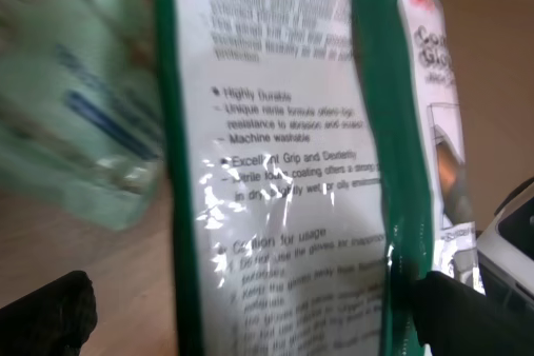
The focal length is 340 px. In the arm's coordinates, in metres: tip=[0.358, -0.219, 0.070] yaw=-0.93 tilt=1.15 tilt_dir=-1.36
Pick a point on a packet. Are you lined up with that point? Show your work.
Packet: at (41, 114)
Spot straight below the gripper: (37, 180)
Gap right in the picture ≈ 0.013 m
Gap up in the picture ≈ 0.020 m
Picture right, in the arm's axes = (cos(yaw), sin(yaw)) = (cos(-0.93), sin(-0.93)) = (0.598, -0.802)
Picture up, in the arm's axes = (-sin(yaw), cos(yaw)) = (0.802, 0.598)
Move = gap right × picture right + gap up × picture up = 0.013 × (0.598, -0.802) + 0.020 × (0.802, 0.598) = (0.024, 0.002) m
Goal = tip + move = (0.358, -0.219) + (0.024, 0.002) = (0.382, -0.217) m
Length of the move = √(0.024² + 0.002²) = 0.024 m
Lined up (within 0.02 m)? 0.024 ≥ 0.02, so no
